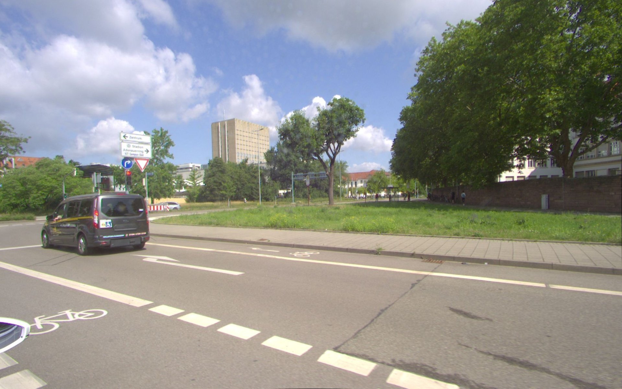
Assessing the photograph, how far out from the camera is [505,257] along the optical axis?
25.6ft

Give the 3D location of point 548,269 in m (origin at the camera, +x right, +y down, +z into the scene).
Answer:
(5.22, 1.47, 7.01)

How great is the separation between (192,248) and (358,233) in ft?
20.1

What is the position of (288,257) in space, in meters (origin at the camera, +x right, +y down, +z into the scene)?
(-0.63, 1.53, 8.95)

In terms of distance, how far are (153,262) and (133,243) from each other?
98.4 inches

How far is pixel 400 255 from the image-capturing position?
8.76 metres

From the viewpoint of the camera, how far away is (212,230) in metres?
15.0

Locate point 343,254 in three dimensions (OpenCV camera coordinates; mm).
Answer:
(932, 1499, 9158)

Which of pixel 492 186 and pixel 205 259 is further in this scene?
pixel 492 186

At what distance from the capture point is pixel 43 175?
4363cm

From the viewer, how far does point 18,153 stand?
61.7m

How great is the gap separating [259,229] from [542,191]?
2326 centimetres

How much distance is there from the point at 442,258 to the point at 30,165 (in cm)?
5817

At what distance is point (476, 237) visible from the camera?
10.5 metres

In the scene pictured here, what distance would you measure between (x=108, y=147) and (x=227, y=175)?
59949mm

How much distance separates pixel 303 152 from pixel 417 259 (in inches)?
928

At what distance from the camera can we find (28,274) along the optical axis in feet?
22.4

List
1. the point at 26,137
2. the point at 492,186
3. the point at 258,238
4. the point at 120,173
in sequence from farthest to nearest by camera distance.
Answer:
the point at 26,137
the point at 120,173
the point at 492,186
the point at 258,238

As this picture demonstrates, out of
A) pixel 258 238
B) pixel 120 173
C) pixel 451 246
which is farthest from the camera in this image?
pixel 120 173

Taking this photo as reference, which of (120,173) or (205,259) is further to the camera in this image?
(120,173)

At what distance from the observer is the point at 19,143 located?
203ft

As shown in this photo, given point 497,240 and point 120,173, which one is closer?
point 497,240

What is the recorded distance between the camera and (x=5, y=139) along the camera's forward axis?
5861cm
